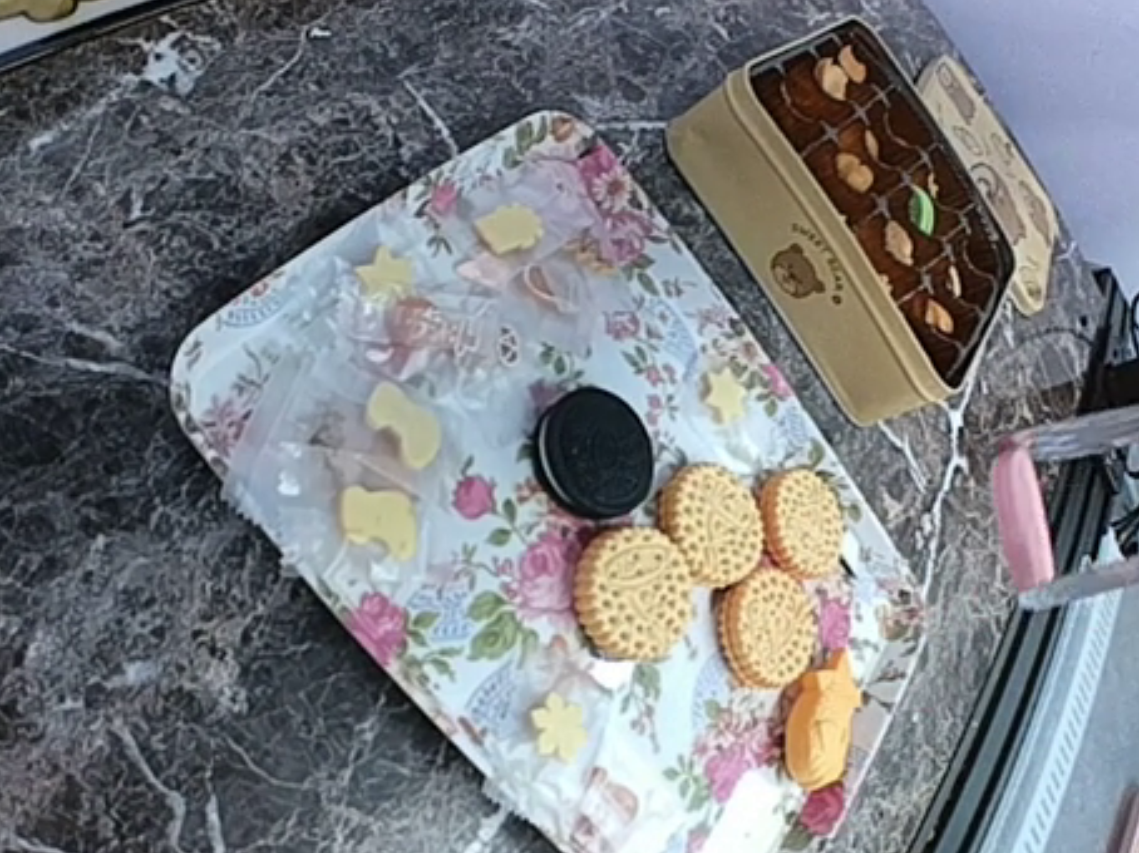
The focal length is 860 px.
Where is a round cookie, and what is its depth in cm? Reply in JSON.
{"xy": [708, 515], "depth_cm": 31.6}
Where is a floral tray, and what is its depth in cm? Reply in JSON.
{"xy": [676, 811], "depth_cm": 29.1}
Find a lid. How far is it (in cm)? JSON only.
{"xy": [1022, 204], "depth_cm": 59.9}
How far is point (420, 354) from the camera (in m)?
0.274
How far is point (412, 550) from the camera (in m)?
0.258
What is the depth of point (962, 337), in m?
0.397
